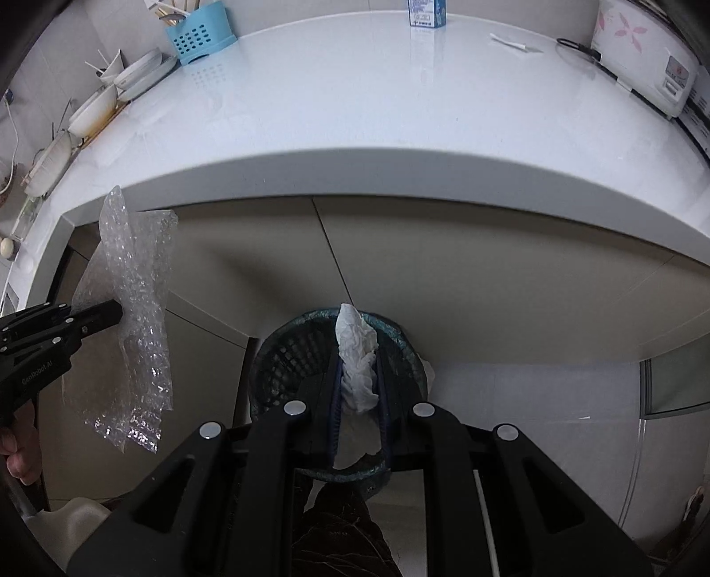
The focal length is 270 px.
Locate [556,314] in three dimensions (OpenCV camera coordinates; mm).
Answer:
(290, 38, 333)

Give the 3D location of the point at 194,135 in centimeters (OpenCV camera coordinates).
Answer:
(-14.2, -13.0, 17.1)

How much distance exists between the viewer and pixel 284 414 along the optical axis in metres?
0.07

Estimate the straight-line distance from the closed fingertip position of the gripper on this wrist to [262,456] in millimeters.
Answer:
79

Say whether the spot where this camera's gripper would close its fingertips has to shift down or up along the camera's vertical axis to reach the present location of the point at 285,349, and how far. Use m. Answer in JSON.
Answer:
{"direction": "down", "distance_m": 0.071}

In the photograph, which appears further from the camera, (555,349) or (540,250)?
(555,349)

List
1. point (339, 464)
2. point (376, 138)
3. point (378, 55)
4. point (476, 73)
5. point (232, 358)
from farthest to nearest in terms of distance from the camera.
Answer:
point (232, 358) → point (378, 55) → point (476, 73) → point (376, 138) → point (339, 464)

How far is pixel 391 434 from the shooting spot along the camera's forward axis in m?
0.07

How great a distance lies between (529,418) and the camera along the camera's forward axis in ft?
2.46

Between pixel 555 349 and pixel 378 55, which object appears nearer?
pixel 378 55

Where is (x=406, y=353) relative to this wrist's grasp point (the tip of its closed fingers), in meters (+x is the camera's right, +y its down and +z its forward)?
(0.064, 0.059, 0.270)

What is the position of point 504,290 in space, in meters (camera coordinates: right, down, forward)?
(0.169, 0.002, 0.296)

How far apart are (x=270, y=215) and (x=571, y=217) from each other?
0.796ft

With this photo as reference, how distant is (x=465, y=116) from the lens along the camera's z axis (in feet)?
0.45

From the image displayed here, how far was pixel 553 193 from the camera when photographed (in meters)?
0.13

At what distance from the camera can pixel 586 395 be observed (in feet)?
2.39

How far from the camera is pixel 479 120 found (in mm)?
135

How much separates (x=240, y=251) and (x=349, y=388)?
26.1 cm

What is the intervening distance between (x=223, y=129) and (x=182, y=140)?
1.98 inches

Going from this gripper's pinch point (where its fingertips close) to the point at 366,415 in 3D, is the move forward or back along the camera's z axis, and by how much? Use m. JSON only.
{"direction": "back", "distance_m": 0.025}

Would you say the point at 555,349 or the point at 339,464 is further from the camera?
the point at 555,349

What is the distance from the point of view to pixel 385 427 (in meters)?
0.07

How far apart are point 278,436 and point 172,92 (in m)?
0.51

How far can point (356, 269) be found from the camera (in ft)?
1.00

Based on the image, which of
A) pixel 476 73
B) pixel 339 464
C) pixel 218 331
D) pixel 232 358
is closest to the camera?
pixel 339 464

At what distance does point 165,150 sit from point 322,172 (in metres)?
0.16

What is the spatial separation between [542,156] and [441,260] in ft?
0.50
